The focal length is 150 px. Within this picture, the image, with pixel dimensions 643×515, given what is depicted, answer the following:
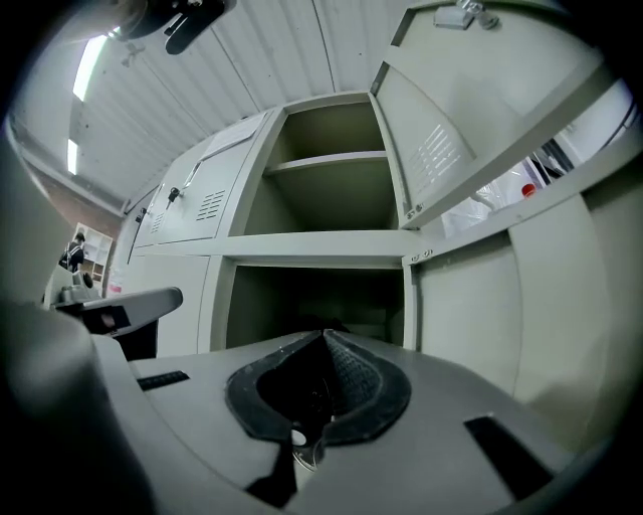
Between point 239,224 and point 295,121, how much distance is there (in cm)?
38.2

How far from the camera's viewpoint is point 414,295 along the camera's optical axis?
13.5cm

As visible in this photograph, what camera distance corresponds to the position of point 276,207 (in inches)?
13.74

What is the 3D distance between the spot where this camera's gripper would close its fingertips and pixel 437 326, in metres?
0.11

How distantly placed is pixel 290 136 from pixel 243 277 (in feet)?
1.48

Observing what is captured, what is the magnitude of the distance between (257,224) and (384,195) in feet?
1.01

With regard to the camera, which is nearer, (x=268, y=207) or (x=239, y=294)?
(x=239, y=294)

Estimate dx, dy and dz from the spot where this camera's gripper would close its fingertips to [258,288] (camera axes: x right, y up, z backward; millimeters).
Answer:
(-121, -10, -178)

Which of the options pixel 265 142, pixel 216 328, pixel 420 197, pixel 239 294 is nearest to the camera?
pixel 420 197

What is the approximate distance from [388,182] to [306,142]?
308 mm

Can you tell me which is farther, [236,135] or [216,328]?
[236,135]

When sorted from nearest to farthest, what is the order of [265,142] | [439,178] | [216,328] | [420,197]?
1. [439,178]
2. [420,197]
3. [216,328]
4. [265,142]

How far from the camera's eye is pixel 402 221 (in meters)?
0.16

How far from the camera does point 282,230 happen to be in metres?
0.37

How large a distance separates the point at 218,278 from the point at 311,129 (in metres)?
0.48

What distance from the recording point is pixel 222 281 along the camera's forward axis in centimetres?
20.0

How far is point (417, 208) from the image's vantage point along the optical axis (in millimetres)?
135

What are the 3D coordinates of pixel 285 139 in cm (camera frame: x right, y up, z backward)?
(-11.3, 35.6, -38.7)

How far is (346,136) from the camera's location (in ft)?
1.32

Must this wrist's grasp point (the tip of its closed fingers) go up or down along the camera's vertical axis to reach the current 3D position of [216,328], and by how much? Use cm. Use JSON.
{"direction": "down", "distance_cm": 5.1}

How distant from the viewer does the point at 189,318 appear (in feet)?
0.60

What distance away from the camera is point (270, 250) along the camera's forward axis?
18.5cm

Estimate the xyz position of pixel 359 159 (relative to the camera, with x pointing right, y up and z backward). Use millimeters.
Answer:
(74, 199, -276)

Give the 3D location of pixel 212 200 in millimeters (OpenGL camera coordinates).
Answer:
(-223, 112, -256)

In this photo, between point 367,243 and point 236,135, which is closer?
point 367,243

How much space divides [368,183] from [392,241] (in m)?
0.24

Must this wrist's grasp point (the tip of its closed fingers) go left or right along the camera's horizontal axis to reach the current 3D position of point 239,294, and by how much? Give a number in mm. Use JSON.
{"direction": "left", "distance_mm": 131}
